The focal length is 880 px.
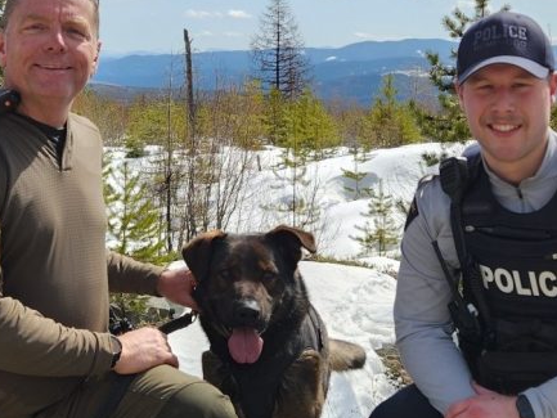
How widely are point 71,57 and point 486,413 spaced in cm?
174

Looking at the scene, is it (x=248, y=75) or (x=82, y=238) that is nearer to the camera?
(x=82, y=238)

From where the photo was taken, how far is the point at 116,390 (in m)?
2.80

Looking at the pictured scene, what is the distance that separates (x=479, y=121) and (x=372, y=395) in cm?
565

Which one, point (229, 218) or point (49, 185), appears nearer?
point (49, 185)

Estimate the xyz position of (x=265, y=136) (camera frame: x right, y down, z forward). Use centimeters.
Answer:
(-41, -230, 2920)

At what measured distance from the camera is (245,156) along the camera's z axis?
13.9 metres

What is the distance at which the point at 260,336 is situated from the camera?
344 cm

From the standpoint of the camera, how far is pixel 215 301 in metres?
3.43

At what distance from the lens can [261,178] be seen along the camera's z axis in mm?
21869

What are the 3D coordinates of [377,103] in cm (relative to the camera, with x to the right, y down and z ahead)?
(358, -374, 3232)

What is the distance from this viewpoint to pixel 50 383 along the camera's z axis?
278 cm

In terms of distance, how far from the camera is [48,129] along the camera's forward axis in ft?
9.65

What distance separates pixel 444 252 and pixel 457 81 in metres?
0.55

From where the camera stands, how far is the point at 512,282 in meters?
2.74

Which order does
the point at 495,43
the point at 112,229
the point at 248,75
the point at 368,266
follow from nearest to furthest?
the point at 495,43, the point at 112,229, the point at 368,266, the point at 248,75

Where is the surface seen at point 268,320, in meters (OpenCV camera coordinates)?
(-0.04, 0.44, 3.40)

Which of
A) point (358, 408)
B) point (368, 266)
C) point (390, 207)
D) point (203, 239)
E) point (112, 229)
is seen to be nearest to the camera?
point (203, 239)

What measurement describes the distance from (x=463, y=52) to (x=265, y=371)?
1.43m

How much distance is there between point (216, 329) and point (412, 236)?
98 centimetres

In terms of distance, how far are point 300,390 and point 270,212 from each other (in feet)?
50.5

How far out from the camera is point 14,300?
2.61 m

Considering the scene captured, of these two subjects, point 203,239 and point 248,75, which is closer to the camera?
point 203,239
